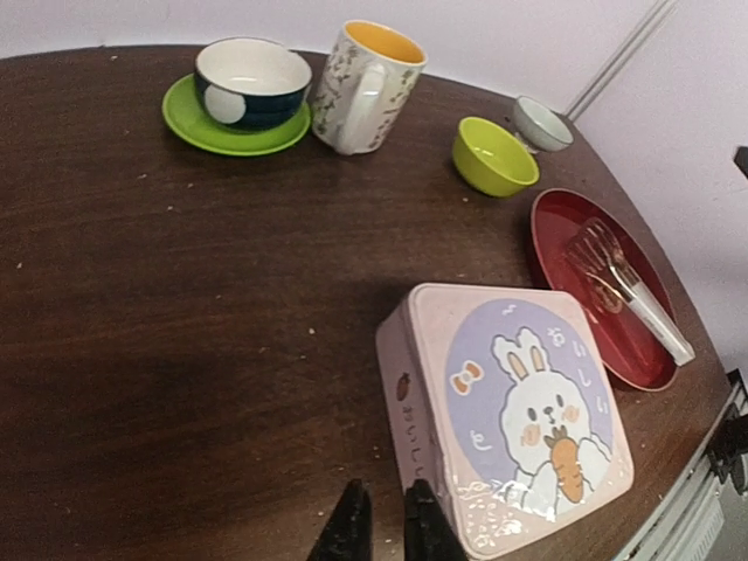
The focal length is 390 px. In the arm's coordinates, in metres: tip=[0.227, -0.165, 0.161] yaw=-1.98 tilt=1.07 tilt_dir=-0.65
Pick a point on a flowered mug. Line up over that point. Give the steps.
Flowered mug: at (375, 64)
Going straight down, the gripper lands at: (288, 510)
Gap right in the picture ≈ 0.003 m
Gap up in the picture ≈ 0.318 m
Picture right, in the arm's axes = (cos(yaw), sin(yaw)) = (cos(-1.98), sin(-1.98)) = (-0.398, -0.917)
Picture up, in the arm's axes = (-sin(yaw), cos(yaw)) = (0.917, -0.398)
Move = gap right * picture right + gap up * picture up = 0.003 * (-0.398, -0.917) + 0.318 * (0.917, -0.398) = (0.290, -0.129) m
Goal = tip + move = (0.227, -0.165) + (0.290, -0.129) = (0.517, -0.294) m
Distance to move = sqrt(0.290^2 + (-0.129)^2) = 0.317 m
Already lined up (within 0.02 m)? 0.317 >= 0.02, so no
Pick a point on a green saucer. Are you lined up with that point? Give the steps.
Green saucer: at (185, 117)
Going straight down, the gripper lands at: (288, 510)
Gap right in the picture ≈ -0.153 m
Gap up in the picture ≈ 0.304 m
Picture right, in the arm's axes = (cos(yaw), sin(yaw)) = (cos(-1.98), sin(-1.98)) = (-0.398, -0.917)
Picture up, in the arm's axes = (-sin(yaw), cos(yaw)) = (0.917, -0.398)
Move = gap right * picture right + gap up * picture up = -0.153 * (-0.398, -0.917) + 0.304 * (0.917, -0.398) = (0.340, 0.019) m
Goal = tip + move = (0.227, -0.165) + (0.340, 0.019) = (0.567, -0.146) m
Distance to move = sqrt(0.340^2 + 0.019^2) = 0.341 m
Lined up (within 0.02 m)? 0.341 >= 0.02, so no
